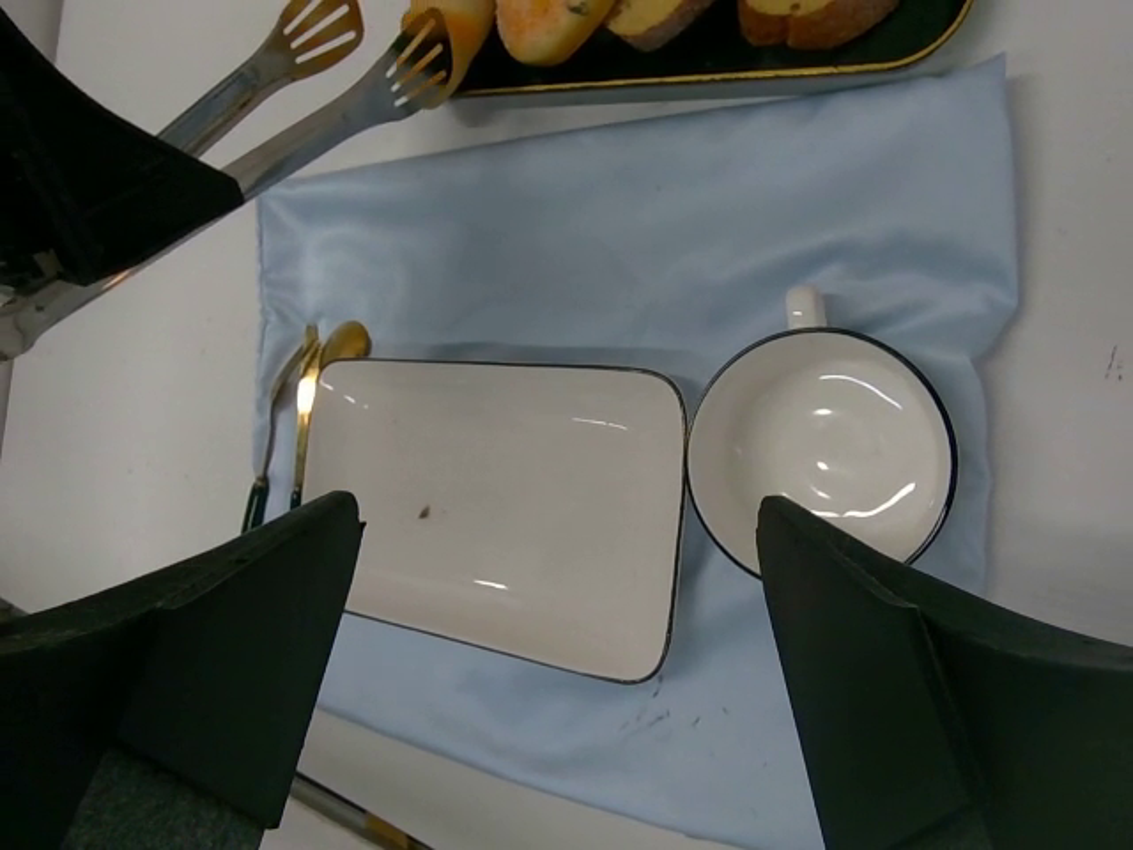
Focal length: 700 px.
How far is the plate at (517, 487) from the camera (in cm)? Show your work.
Actual size ≈ 15.2 cm
Opposite edges: (481, 644), (505, 365)
Apparent size = √((505 - 481)² + (644 - 365)²) = 280 px
Depth = focal length × actual size / apparent size = 700 × 15.2 / 280 = 38.0 cm
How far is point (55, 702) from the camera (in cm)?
6.7
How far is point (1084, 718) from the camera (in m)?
0.050
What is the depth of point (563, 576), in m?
0.365
